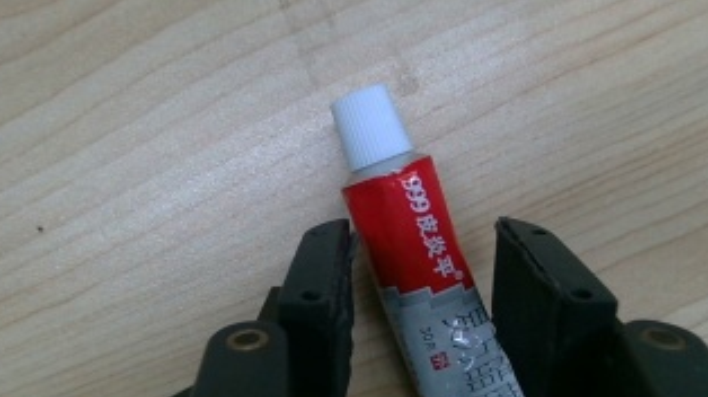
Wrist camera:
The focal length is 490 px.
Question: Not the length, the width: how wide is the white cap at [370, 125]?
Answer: 13mm

